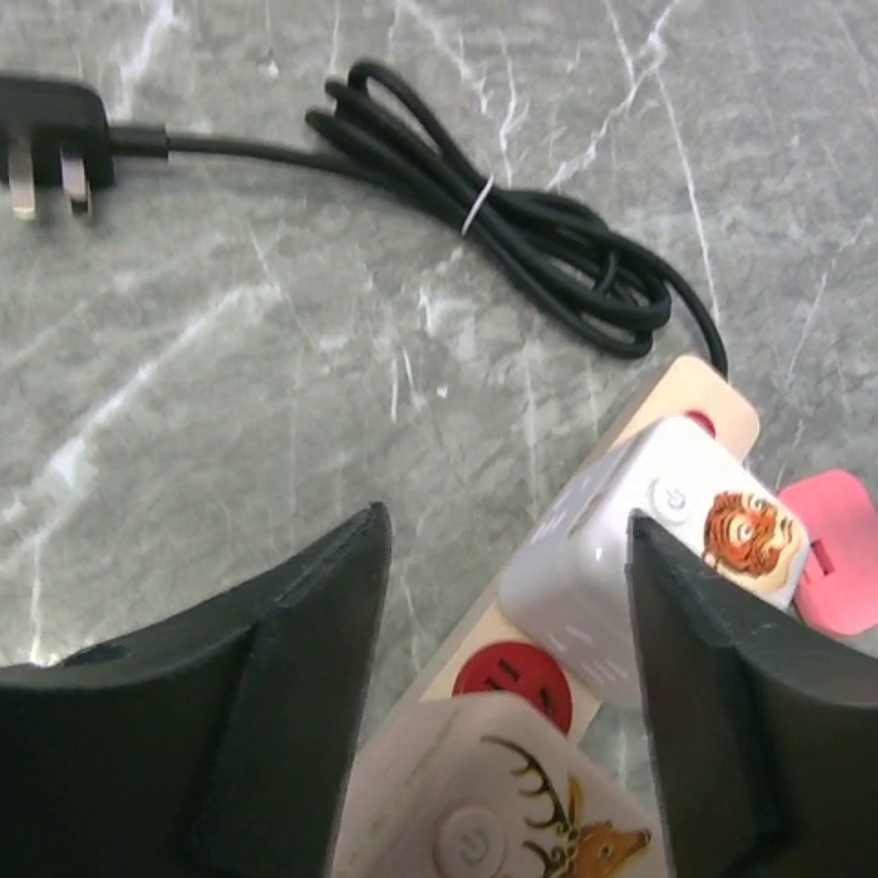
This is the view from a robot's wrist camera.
what sideways move puts the gripper in line with the deer-printed cube seen at (471, 787) in millimetres? Return JSON. Use signs: + is right.

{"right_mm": -6}

Please report the distance between the lens and the deer-printed cube seen at (471, 787). Report lengths in millimetres. Return JSON.

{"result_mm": 133}

